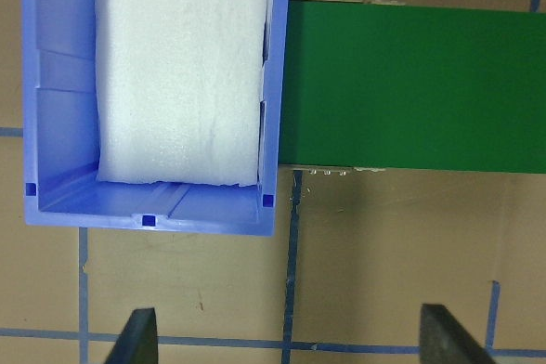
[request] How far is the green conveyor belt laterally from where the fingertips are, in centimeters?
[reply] 12.7 right
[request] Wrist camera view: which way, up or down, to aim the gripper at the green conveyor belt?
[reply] up
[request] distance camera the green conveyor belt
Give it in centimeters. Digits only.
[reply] 39.8
